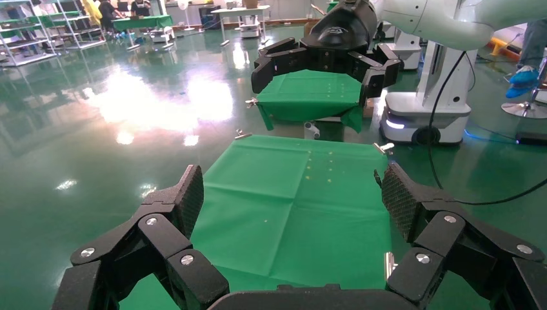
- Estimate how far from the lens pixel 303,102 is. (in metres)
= 1.564
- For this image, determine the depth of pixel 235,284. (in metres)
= 0.626
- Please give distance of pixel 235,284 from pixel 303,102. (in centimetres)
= 113.8
